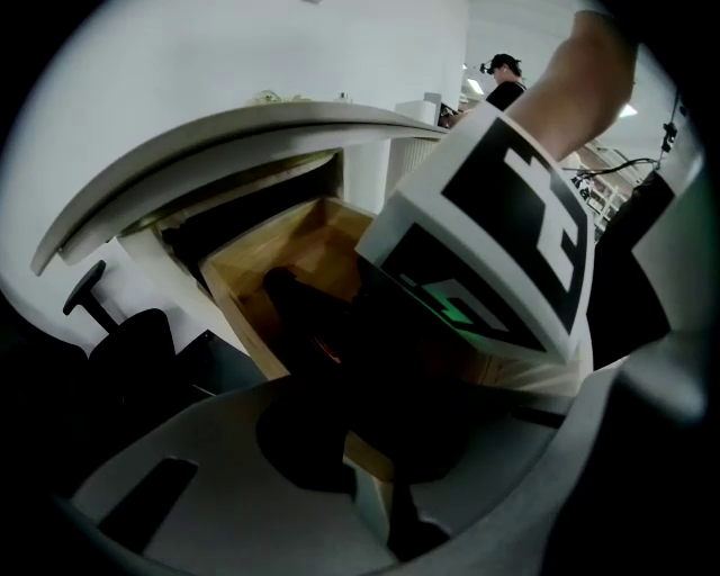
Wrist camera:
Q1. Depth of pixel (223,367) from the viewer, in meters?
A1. 0.839 meters

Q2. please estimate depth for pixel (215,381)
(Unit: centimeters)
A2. 78.8 centimeters

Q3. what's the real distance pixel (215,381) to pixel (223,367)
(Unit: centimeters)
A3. 11.2 centimeters

